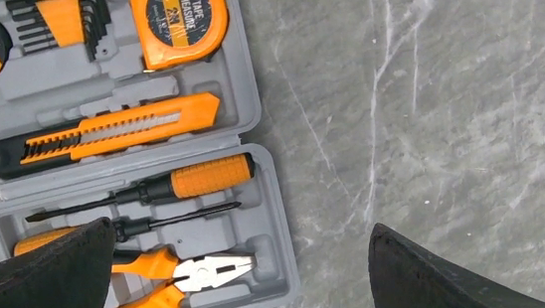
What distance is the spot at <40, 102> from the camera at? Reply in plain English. Along the camera's viewing axis, the spot at <40, 102> is 28.9 centimeters out.
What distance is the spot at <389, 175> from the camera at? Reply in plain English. Along the camera's viewing axis, the spot at <389, 175> is 32.3 centimeters out.
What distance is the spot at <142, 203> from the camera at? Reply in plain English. Along the camera's viewing axis, the spot at <142, 203> is 29.8 centimeters out.
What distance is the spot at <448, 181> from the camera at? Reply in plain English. Along the camera's viewing axis, the spot at <448, 181> is 32.7 centimeters out.
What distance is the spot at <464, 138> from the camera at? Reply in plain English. Along the camera's viewing axis, the spot at <464, 138> is 32.4 centimeters out.
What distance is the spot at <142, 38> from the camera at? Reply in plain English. Along the camera's viewing axis, the spot at <142, 38> is 27.1 centimeters out.
